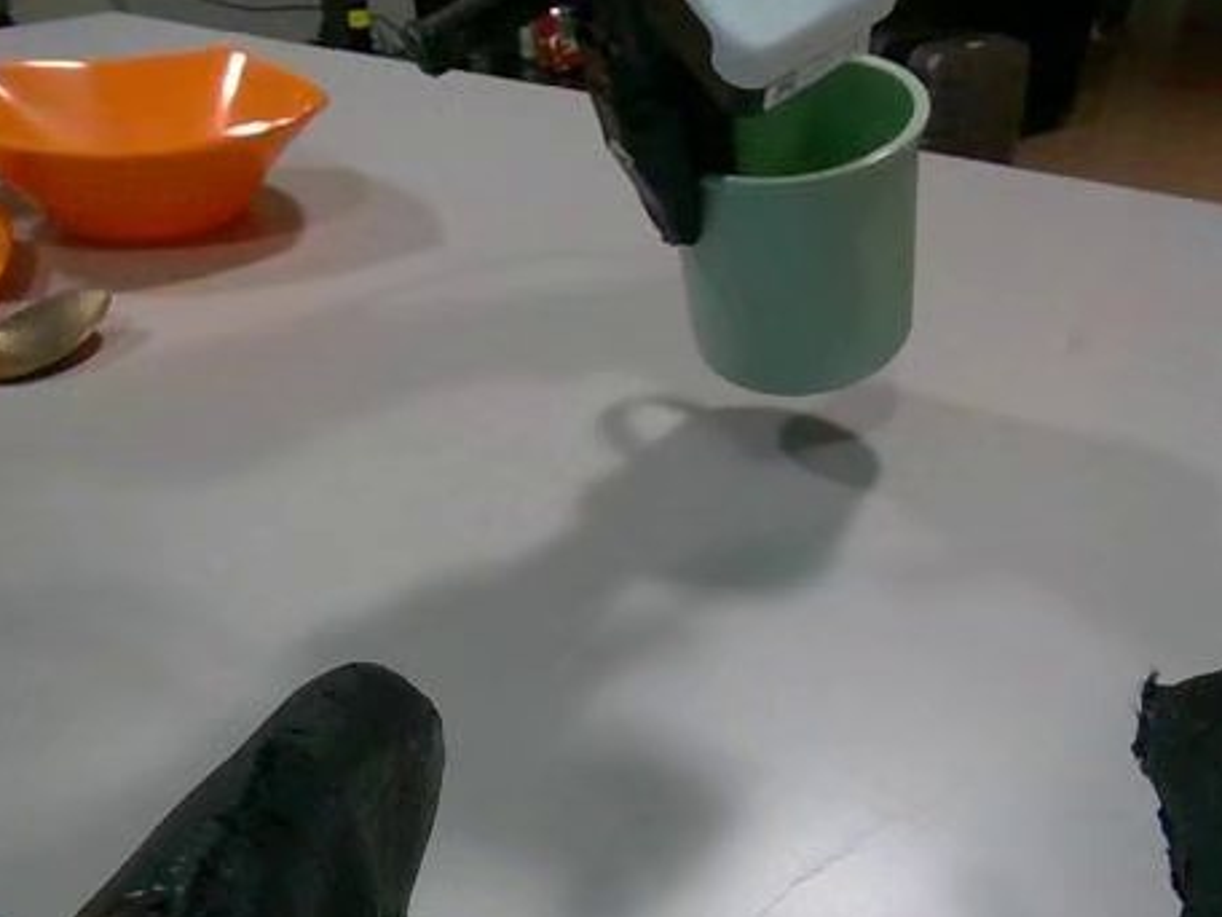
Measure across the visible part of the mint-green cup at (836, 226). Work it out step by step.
Physical span ~ 6.5 cm
Opposite edges: (706, 216), (914, 233)
Span in pixels = sqrt((914 - 706)**2 + (233 - 216)**2) = 209 px
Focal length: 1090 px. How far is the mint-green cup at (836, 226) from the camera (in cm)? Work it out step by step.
Distance from the camera = focal length * physical span / span in pixels = 1090 * 6.5 / 209 = 33.9 cm
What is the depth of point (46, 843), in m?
0.25
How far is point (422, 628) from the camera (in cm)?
30.7
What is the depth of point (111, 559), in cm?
32.9
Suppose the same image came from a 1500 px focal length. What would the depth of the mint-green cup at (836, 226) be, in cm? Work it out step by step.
Distance from the camera = focal length * physical span / span in pixels = 1500 * 6.5 / 209 = 46.7 cm
